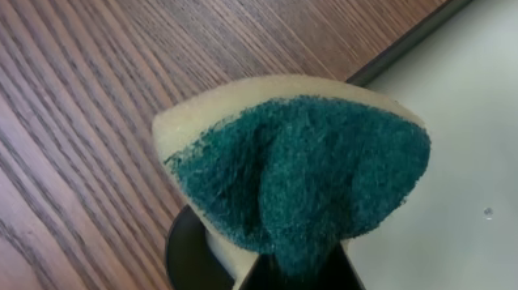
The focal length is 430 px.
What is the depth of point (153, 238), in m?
0.20
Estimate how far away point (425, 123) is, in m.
0.20
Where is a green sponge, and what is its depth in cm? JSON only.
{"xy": [300, 171], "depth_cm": 8.0}
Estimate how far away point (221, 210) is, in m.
0.08
